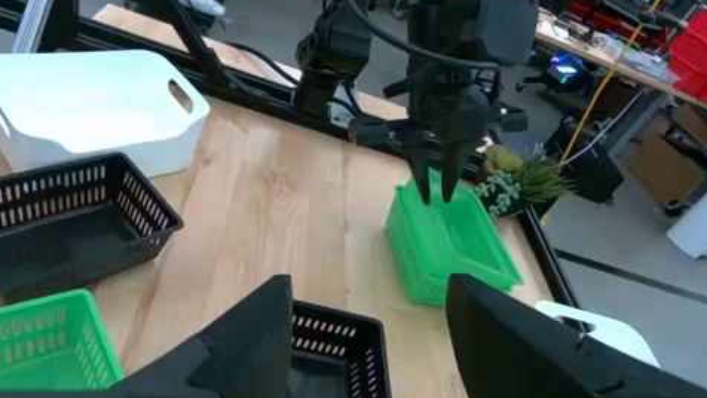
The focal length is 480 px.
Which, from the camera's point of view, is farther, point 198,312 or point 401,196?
point 401,196

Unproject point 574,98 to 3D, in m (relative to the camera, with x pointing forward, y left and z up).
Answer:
(3.838, -1.696, 0.774)

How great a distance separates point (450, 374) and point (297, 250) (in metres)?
0.200

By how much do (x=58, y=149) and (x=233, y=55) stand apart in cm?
43.1

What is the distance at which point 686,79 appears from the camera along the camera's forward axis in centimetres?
254.7

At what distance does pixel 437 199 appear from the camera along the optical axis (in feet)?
2.013

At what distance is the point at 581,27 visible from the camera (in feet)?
9.033

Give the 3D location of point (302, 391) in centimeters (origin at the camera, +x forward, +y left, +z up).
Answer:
(39.1, 4.3, -15.9)

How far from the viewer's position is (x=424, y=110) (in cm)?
47.1

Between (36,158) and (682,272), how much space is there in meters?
3.177

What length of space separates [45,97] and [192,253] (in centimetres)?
22.1

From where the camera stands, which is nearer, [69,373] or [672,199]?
[69,373]

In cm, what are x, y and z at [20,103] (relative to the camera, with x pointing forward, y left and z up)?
(44.8, 32.6, 9.4)

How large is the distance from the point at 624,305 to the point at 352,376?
2269 millimetres

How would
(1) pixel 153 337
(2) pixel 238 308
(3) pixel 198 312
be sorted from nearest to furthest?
1. (2) pixel 238 308
2. (1) pixel 153 337
3. (3) pixel 198 312

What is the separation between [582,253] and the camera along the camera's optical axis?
98.20 inches

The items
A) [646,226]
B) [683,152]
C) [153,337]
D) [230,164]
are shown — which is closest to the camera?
[153,337]

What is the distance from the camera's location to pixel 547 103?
155.60 inches

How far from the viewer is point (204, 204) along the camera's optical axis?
514mm

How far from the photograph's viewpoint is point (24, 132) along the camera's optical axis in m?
0.379

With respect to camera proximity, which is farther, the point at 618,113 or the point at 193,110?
the point at 618,113

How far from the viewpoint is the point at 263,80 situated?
729 mm

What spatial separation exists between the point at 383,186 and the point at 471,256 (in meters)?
0.161
